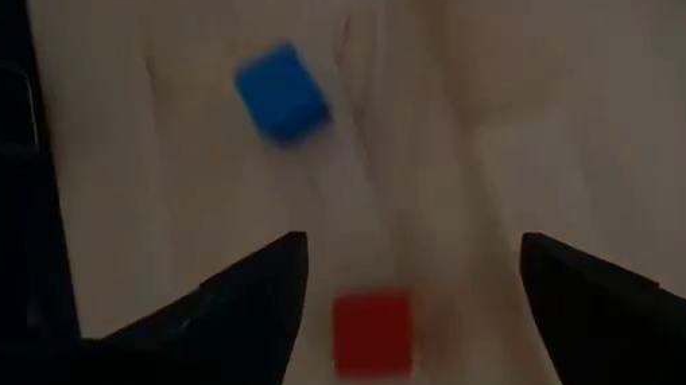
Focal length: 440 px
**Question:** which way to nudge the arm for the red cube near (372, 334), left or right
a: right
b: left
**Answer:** b: left

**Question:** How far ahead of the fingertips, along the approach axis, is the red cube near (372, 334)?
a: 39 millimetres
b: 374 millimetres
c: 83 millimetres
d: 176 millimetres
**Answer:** a: 39 millimetres

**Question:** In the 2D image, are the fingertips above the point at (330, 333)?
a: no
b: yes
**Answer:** b: yes

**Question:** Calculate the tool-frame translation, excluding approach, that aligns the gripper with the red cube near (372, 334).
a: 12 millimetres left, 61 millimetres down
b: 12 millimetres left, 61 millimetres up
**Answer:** a: 12 millimetres left, 61 millimetres down

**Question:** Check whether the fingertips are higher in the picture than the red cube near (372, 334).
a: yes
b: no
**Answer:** a: yes

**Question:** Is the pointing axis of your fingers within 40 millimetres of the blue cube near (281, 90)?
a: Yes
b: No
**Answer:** b: No

